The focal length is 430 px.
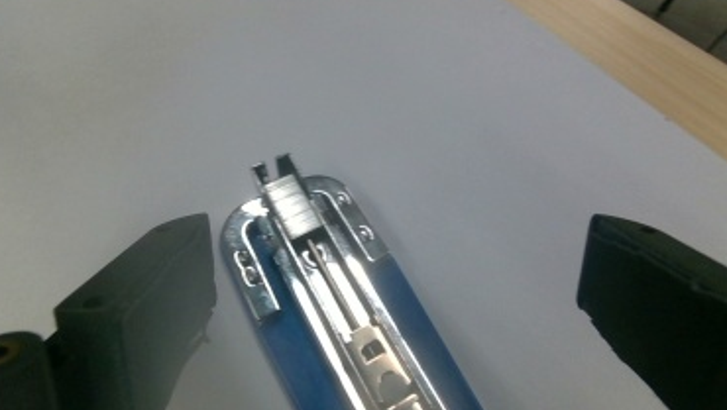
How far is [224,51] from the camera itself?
23.7 cm

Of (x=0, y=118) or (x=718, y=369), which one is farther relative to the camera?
(x=0, y=118)

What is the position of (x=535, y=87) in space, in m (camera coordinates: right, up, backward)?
(0.091, 0.063, -0.228)

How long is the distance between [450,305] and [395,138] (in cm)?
8.5

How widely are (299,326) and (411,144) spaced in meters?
0.104

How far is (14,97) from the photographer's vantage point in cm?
21.4

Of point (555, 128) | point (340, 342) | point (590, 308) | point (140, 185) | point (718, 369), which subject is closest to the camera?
point (718, 369)

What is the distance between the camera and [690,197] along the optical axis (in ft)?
0.630

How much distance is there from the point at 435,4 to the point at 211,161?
0.170 m

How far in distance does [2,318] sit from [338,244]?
0.427 feet

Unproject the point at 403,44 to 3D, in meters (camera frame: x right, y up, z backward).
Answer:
(0.023, 0.092, -0.244)

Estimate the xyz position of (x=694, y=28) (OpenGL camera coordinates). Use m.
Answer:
(0.857, 0.458, -1.113)

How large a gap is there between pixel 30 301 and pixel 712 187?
29.1cm

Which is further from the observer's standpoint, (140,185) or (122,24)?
(122,24)

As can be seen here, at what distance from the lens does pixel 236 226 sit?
161 millimetres

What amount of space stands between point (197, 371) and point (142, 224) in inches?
2.69

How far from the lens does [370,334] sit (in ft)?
0.412

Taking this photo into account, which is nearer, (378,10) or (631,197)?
(631,197)

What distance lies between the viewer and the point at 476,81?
0.229m

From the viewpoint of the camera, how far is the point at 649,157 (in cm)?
20.3

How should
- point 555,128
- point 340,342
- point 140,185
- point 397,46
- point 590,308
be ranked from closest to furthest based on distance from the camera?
point 590,308 < point 340,342 < point 140,185 < point 555,128 < point 397,46

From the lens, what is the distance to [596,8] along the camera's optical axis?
30.3 cm

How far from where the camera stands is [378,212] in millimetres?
184
